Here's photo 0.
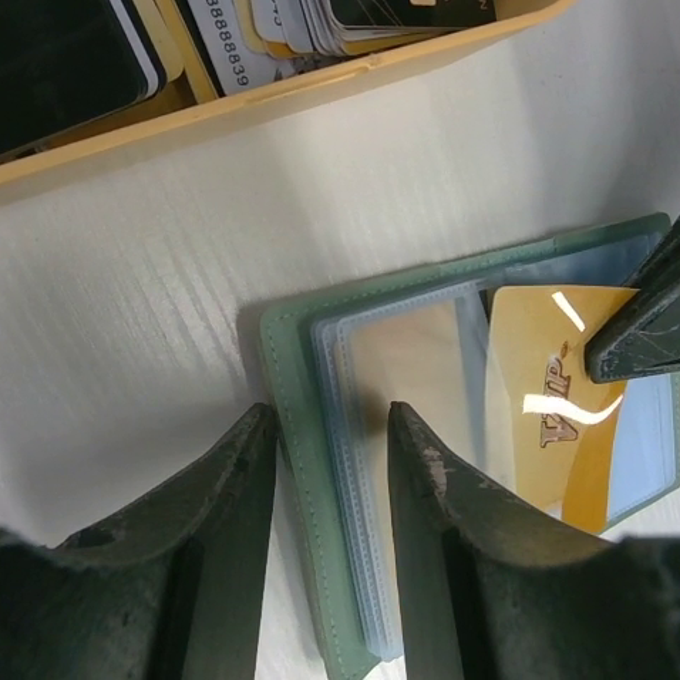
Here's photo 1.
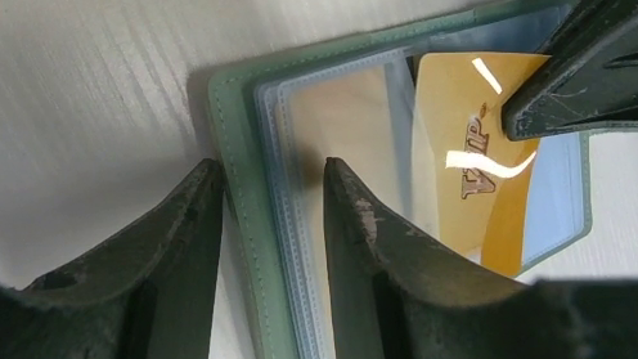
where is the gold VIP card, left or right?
right

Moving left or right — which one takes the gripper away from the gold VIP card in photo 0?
left

